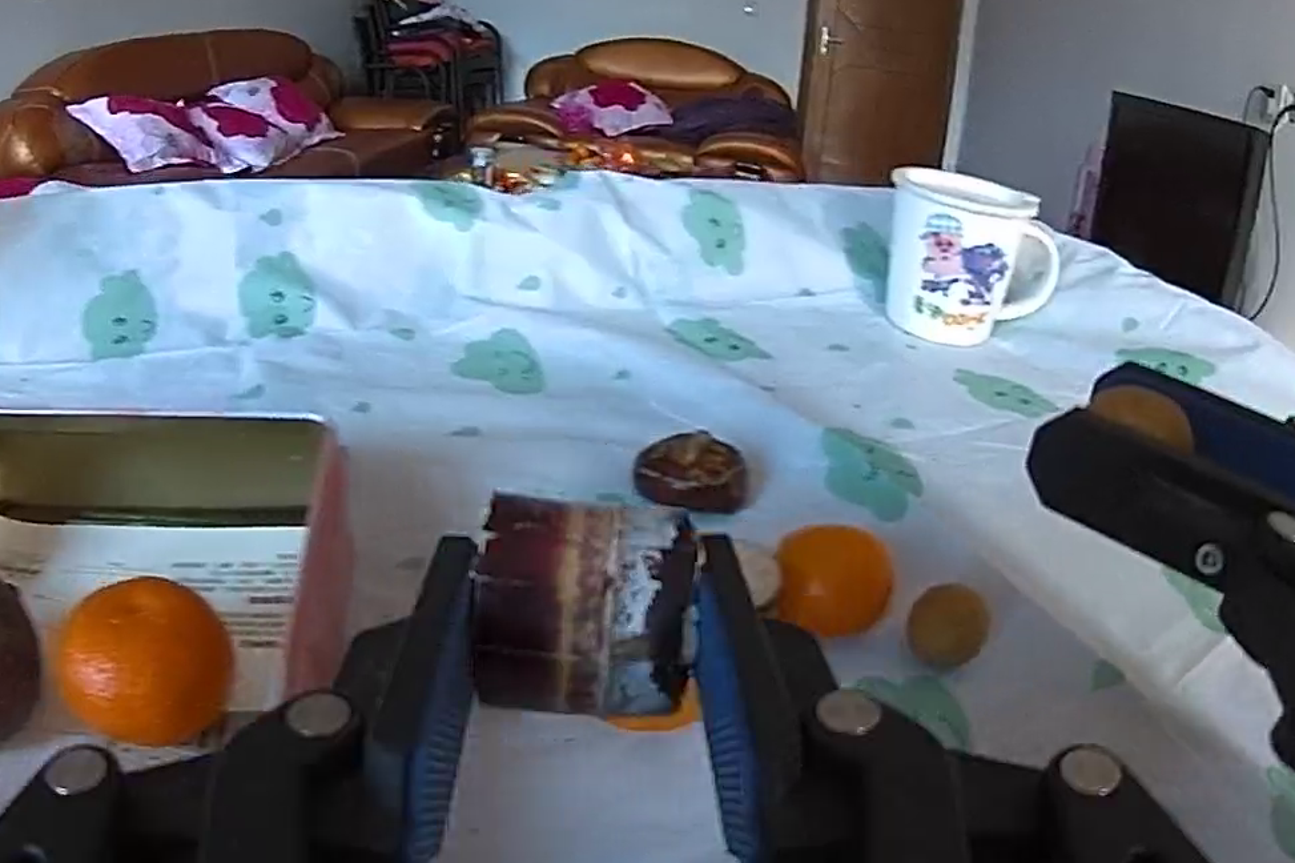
[request] which is deeper the orange near <144, 661> or the dark layered cake-like cylinder
[reply] orange
[request] Test: the dark layered cake-like cylinder width greater than 7 centimetres?
[reply] no
